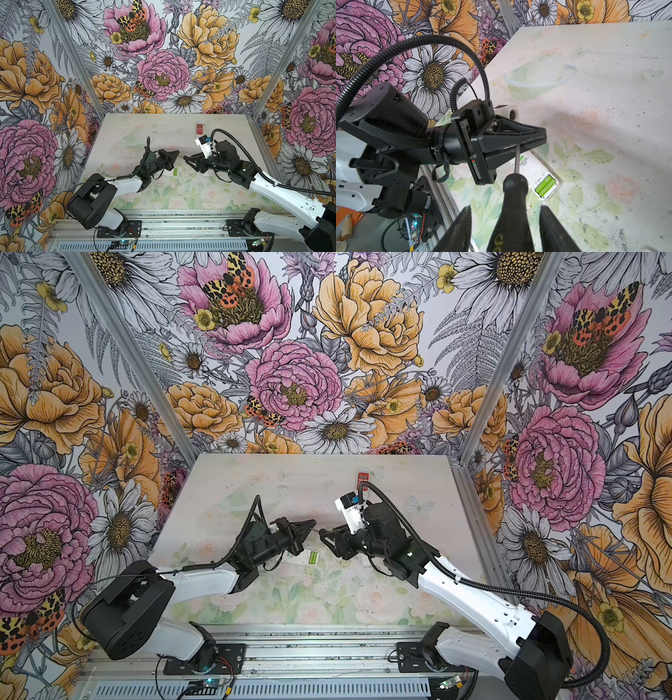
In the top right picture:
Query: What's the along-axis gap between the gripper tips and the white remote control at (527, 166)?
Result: 7.9 in
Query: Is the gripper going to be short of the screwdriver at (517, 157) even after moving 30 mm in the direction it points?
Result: Yes
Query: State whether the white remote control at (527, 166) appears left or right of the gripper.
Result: Right
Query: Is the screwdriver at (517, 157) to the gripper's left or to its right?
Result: Right
